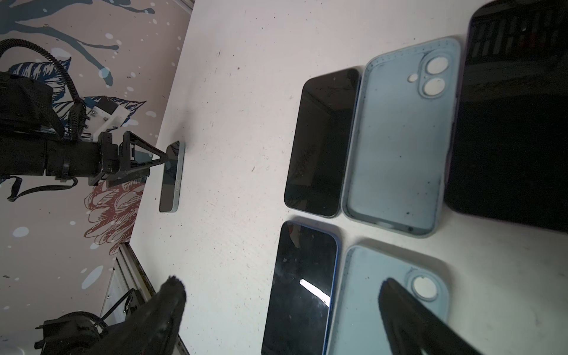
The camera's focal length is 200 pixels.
Which way, left or right, would I slide the gripper in a photo edit to move it toward the black phone at (320, 147)?
right
Suppose a camera move to centre the blue case at (393, 184) is too small. Which side of centre will the blue case at (393, 184) still be on, right or left?
right
If you push the black phone at (320, 147) sideways from its right side, as seen from the camera, does it move away from the gripper or toward the gripper?
toward the gripper
